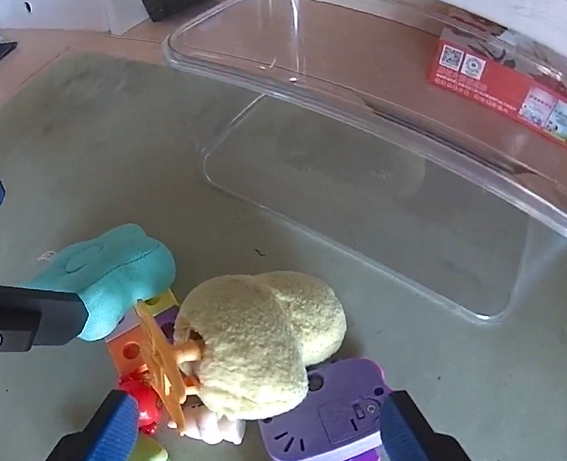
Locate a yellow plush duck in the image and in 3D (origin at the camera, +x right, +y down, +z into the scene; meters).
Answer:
(265, 338), at (-0.006, 0.037, 0.132)

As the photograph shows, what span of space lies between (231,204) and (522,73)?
273mm

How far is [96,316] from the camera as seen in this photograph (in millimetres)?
142

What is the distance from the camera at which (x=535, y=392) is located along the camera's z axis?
175 mm

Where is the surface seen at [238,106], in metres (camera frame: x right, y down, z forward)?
(-0.034, -0.098, 0.300)

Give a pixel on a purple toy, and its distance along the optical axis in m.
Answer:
(322, 422), 0.142 m

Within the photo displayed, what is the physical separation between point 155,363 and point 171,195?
134 millimetres

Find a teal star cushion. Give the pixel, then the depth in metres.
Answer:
(115, 272), 0.153 metres

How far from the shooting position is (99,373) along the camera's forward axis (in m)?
0.177

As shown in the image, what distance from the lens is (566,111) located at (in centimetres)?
27.8

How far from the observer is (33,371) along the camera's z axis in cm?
17.5

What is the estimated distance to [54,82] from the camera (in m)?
0.341

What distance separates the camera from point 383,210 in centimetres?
24.2

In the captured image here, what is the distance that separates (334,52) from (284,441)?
34.4 centimetres

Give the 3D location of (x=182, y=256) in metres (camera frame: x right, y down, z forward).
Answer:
(-0.057, 0.014, 0.220)

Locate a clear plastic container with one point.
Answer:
(398, 79)

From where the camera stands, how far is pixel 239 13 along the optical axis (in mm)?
227

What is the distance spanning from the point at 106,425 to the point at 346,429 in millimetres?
93

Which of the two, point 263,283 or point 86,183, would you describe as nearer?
point 263,283

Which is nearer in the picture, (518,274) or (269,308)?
(269,308)

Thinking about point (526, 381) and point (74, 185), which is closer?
point (526, 381)
